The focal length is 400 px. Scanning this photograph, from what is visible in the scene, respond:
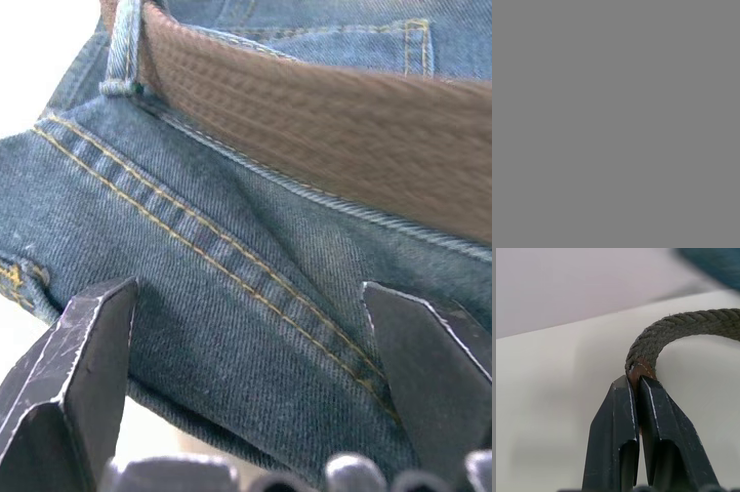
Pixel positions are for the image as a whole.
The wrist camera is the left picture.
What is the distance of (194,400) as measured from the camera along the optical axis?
0.097 m

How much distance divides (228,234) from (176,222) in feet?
0.047

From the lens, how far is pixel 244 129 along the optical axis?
10.8 cm

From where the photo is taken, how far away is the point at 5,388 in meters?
0.059

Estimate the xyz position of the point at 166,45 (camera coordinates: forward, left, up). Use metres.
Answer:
(0.107, 0.022, 0.054)

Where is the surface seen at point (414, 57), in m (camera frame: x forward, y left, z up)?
(0.128, -0.053, 0.060)

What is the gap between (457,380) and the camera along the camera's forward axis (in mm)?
71

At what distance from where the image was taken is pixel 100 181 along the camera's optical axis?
0.368ft

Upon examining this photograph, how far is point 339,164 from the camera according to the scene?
0.095 metres

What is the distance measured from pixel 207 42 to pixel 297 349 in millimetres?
78

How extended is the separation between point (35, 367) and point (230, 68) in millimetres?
77

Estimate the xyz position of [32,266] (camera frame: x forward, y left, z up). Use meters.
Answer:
(0.102, 0.056, -0.005)

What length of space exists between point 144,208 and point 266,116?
4.1 cm

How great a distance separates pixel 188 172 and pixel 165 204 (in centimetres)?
1.2

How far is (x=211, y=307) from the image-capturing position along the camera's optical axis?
10.3cm

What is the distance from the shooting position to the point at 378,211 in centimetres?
10.1

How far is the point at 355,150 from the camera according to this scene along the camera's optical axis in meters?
0.089

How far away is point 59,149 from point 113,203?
0.94 inches
